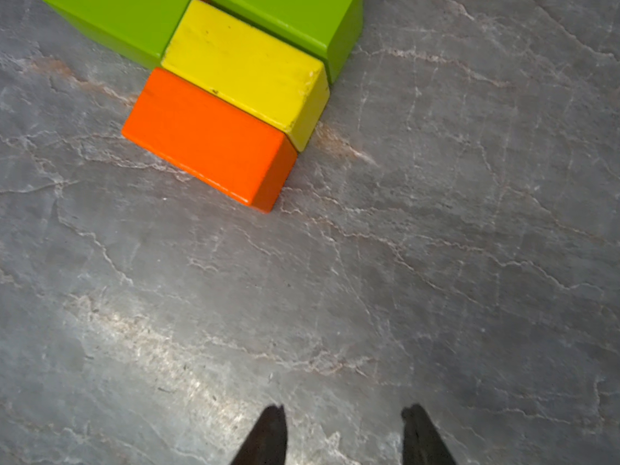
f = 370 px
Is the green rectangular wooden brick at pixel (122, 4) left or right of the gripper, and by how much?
Just about 89 mm to the left.
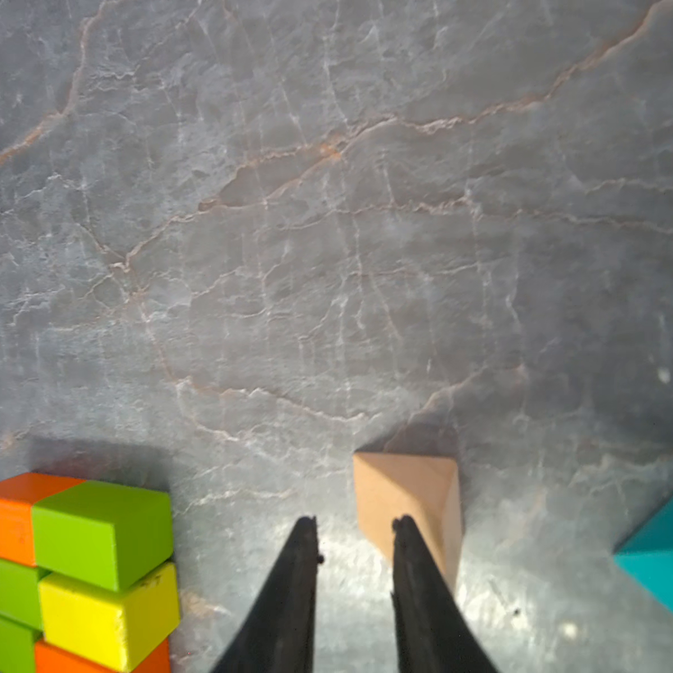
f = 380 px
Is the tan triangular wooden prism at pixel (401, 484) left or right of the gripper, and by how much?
Just about 17 mm to the right.
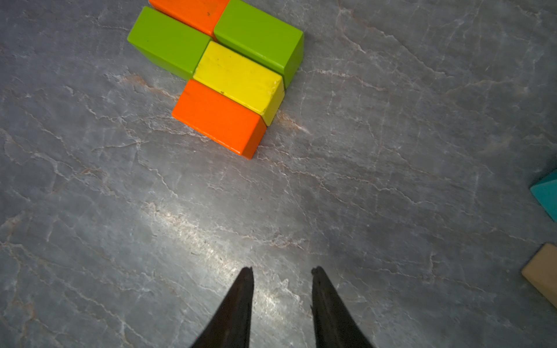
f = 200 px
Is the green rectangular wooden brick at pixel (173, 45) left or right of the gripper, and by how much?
Just about 81 mm to the left.
